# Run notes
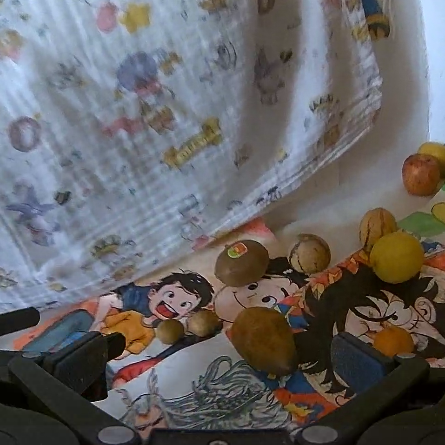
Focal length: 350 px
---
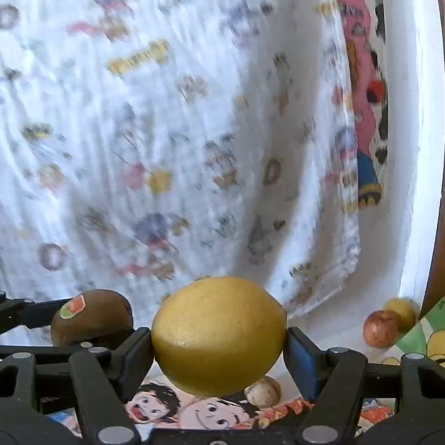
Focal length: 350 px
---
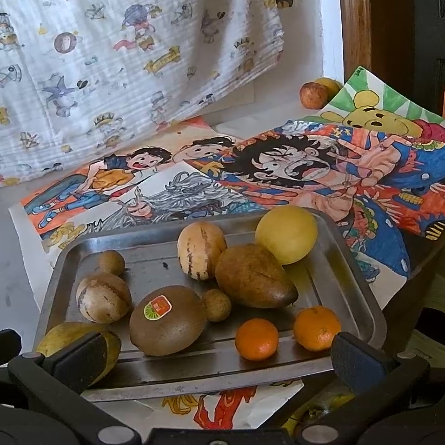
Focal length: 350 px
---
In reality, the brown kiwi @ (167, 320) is 6.3 centimetres wide.
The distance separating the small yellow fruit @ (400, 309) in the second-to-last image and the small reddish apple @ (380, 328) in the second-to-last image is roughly 7.1 centimetres.
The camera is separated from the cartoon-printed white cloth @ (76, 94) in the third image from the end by 28.6 centimetres.
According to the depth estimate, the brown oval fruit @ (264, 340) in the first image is 28.7 centimetres from the camera.
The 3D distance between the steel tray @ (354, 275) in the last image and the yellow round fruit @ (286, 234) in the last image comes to 7.4 centimetres.
